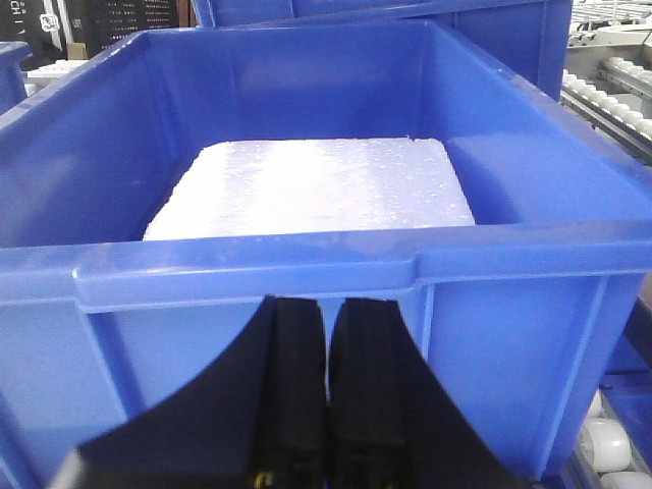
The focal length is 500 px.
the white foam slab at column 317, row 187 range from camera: 42.5 centimetres
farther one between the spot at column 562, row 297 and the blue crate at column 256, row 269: the spot at column 562, row 297
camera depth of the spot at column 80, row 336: 20.7 centimetres
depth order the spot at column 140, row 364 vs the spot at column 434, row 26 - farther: the spot at column 434, row 26
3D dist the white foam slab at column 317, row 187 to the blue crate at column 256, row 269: 25.7 centimetres
